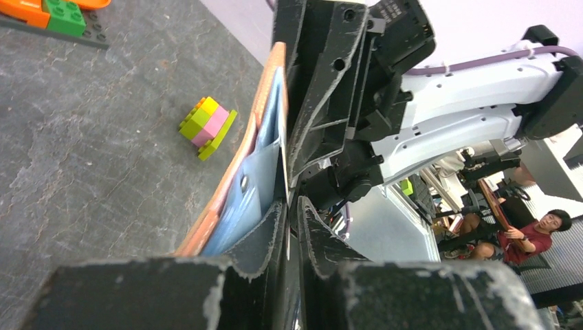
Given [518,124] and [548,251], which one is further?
[548,251]

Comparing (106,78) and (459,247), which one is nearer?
(106,78)

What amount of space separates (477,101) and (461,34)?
353 mm

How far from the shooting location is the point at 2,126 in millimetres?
248

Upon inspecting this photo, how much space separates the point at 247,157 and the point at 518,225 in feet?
11.94

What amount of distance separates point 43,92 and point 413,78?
15.13 inches

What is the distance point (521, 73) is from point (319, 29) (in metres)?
0.27

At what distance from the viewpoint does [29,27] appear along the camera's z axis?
11.94 inches

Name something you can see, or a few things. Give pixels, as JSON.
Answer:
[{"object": "thin white credit card", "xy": [287, 185]}]

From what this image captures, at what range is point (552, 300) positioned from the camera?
124.99 inches

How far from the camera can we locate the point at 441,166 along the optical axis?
1351 millimetres

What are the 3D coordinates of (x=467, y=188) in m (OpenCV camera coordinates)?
(0.795, 0.103, 1.374)

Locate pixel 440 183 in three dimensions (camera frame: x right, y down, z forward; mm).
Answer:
(651, 79, 1337)

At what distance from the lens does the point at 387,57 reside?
27.5 cm

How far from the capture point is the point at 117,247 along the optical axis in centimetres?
26.7

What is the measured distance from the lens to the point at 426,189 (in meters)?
1.09

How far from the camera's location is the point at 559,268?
3248 mm

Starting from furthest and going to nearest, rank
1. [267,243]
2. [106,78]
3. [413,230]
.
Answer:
1. [413,230]
2. [106,78]
3. [267,243]
